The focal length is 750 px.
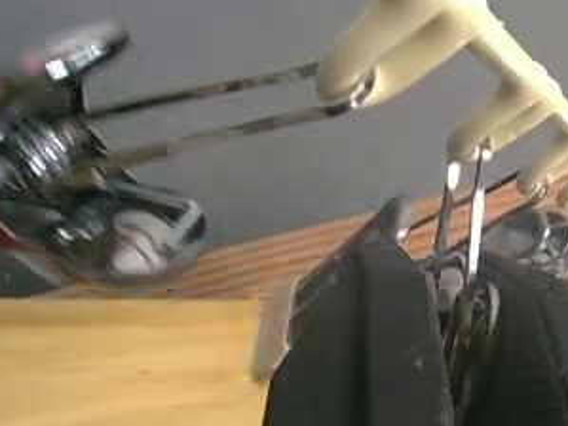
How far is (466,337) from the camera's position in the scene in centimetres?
8.5

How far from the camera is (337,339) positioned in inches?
2.84

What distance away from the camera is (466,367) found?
0.083 m

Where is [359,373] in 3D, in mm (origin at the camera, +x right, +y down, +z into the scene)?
(7, 14, 66)

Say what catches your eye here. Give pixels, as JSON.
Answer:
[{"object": "clip", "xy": [472, 234]}]

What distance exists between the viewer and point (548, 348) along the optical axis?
70mm

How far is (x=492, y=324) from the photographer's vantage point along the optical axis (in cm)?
8.1

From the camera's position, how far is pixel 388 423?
6.2 centimetres

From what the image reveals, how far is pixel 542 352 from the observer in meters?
0.070

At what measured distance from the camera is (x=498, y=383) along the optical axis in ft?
0.247
